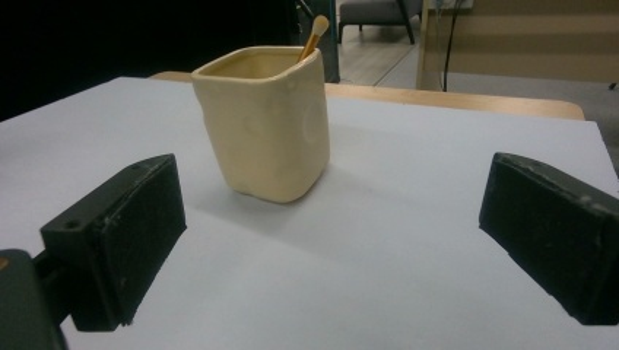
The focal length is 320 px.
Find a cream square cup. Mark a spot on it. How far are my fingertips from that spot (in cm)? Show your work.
Where the fingertips would meet: pixel (334, 193), depth ≈ 11.2 cm
Cream square cup: pixel (259, 91), depth ≈ 20.9 cm
Forward = object depth - fingertip depth = 20.9 - 11.2 = 9.7 cm
Right of the fingertips ≈ -4.2 cm
Down from the fingertips ≈ -6.2 cm
Straight-line distance = sqrt(forward^2 + right^2 + down^2) = sqrt(9.7^2 + (-4.2)^2 + (-6.2)^2) = 12.3 cm
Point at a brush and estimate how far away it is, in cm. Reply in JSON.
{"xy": [321, 22], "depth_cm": 24.2}
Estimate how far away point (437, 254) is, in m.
0.212
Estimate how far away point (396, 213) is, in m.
0.249
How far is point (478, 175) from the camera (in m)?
0.276
